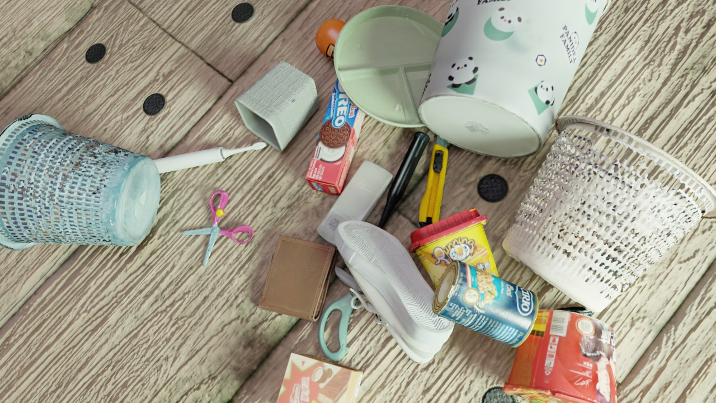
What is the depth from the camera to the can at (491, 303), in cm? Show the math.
Edge pixels: (438, 283), (534, 323)
True span parallel to the image plane ≈ 13.2 cm
Span in the image = √((534 - 438)² + (323 - 283)²) = 104 px
Focal length ≈ 510 px
Depth = focal length × true span / span in the image = 510 × 13.2 / 104 = 64.7 cm
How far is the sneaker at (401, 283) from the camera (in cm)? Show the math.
Edge pixels: (344, 221), (432, 359)
True span parallel to the image plane ≈ 23.5 cm
Span in the image = √((432 - 344)² + (359 - 221)²) = 164 px
Depth = focal length × true span / span in the image = 510 × 23.5 / 164 = 73.1 cm
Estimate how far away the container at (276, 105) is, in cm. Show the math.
Edge pixels: (303, 72), (252, 132)
True span parallel to the image plane ≈ 13.5 cm
Span in the image = √((303 - 252)² + (132 - 72)²) = 79 px
Depth = focal length × true span / span in the image = 510 × 13.5 / 79 = 87.2 cm
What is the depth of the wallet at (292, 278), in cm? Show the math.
Edge pixels: (308, 241), (289, 315)
True span parallel to the image plane ≈ 12.1 cm
Span in the image = √((308 - 289)² + (315 - 241)²) = 76 px
Depth = focal length × true span / span in the image = 510 × 12.1 / 76 = 81.2 cm
